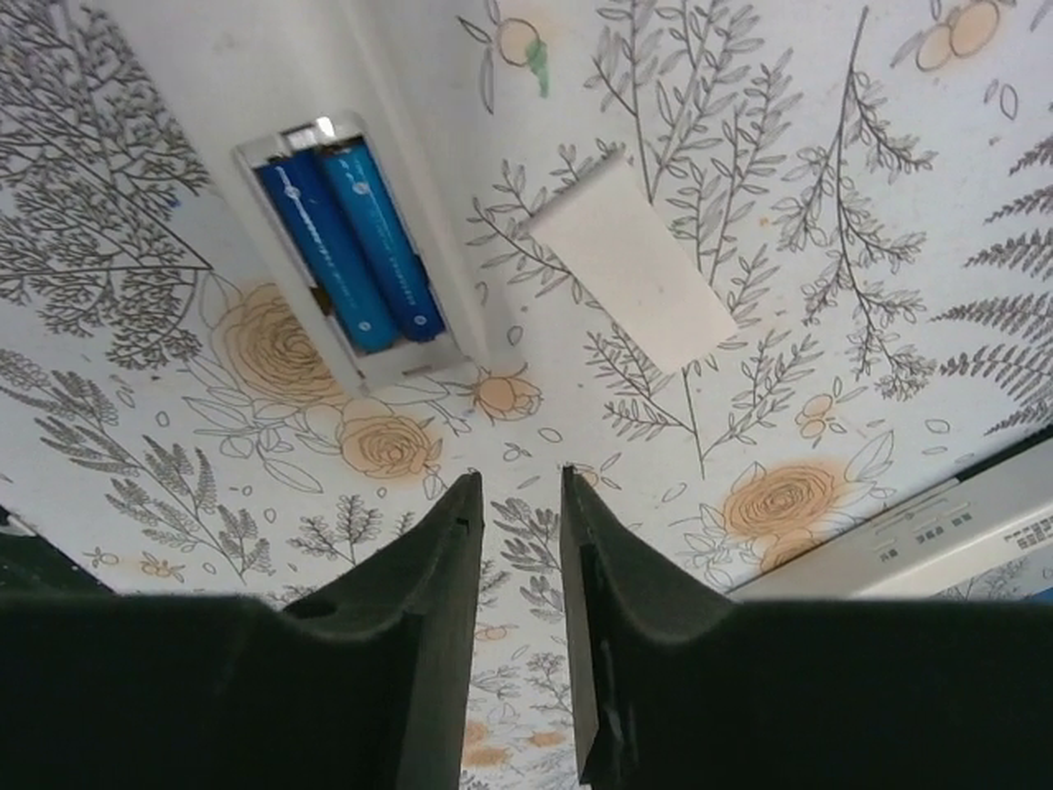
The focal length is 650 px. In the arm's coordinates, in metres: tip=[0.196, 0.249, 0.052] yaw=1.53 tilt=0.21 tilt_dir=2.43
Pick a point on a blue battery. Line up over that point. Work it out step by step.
Blue battery: pixel (313, 218)
Where the gripper would land: (504, 379)
Error right in the image ≈ -0.036 m
Error up in the image ≈ 0.060 m
Image right, in the arm's axes = (cos(yaw), sin(yaw)) = (cos(1.53), sin(1.53)) = (0.041, 0.999)
Image up, in the arm's axes = (-sin(yaw), cos(yaw)) = (-0.999, 0.041)
Move = error right × image right + error up × image up = -0.036 × (0.041, 0.999) + 0.060 × (-0.999, 0.041) = (-0.061, -0.034) m
Goal = tip + move = (0.196, 0.249) + (-0.061, -0.034) = (0.135, 0.215) m
Distance to move = √((-0.061)² + (-0.034)²) = 0.070 m
Lined up to begin with (within 0.02 m)? 0.070 ≥ 0.02, so no
